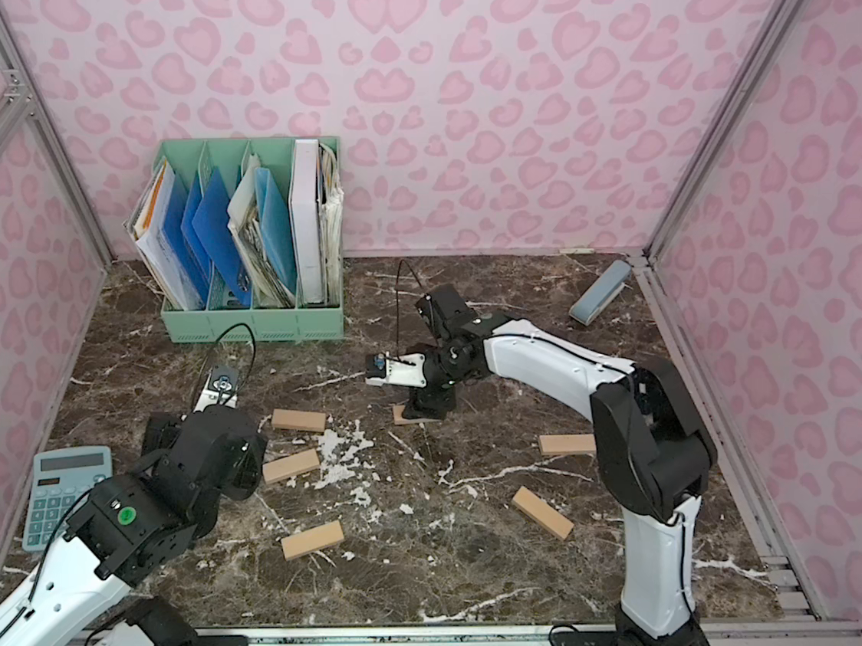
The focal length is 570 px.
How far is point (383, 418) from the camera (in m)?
0.987
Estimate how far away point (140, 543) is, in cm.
47.4
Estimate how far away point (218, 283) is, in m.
1.091
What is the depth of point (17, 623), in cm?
43.9
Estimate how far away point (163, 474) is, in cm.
54.1
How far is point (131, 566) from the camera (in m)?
0.474
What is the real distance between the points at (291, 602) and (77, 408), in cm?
50.5
